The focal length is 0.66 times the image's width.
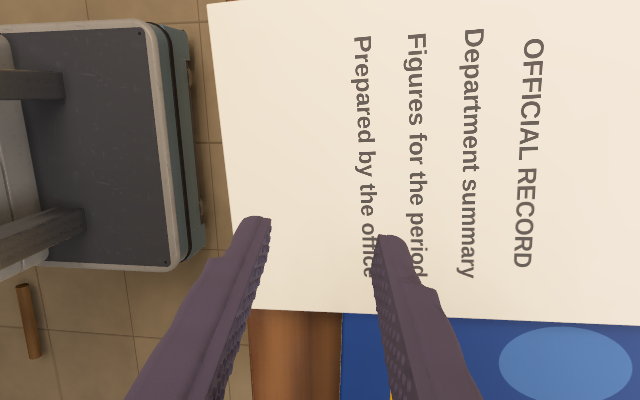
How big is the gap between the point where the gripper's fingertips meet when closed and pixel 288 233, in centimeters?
14.2

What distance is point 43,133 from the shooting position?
950 millimetres

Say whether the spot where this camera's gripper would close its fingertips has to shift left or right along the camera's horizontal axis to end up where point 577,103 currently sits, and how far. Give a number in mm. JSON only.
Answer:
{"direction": "right", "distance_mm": 150}

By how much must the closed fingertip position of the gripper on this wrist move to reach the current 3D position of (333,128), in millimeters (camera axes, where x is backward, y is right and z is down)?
(-114, 8, -65)

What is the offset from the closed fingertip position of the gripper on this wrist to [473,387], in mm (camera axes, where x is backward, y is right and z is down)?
(76, 32, 22)

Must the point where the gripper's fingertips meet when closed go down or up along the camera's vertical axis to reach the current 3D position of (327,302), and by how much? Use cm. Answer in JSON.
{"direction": "down", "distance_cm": 5.8}

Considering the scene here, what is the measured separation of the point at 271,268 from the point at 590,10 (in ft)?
0.841

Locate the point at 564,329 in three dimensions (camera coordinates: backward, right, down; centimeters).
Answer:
(-29.3, 16.9, 8.9)

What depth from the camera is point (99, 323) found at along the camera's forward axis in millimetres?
1331

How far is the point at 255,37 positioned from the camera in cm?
27.7

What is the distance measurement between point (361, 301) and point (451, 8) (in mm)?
201

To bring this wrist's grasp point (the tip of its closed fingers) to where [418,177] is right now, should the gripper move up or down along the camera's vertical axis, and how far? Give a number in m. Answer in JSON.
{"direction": "up", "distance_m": 0.032}

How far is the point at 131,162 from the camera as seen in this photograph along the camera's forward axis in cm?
93.3

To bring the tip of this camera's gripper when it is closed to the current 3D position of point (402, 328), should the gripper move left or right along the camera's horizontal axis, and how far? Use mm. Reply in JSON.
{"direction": "right", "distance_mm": 20}

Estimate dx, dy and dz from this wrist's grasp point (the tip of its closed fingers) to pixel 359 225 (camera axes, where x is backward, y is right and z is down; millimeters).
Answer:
(-127, 27, 0)

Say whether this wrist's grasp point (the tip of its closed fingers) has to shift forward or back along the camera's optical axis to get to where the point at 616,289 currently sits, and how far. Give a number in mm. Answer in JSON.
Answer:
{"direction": "forward", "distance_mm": 103}

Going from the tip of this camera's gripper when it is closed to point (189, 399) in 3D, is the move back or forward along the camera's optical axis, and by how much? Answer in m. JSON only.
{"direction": "back", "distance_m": 0.089}

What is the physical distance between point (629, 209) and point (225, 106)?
0.868 ft

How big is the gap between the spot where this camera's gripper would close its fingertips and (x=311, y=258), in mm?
143

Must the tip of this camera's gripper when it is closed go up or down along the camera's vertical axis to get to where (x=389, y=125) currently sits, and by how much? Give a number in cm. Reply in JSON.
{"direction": "up", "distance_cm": 6.6}
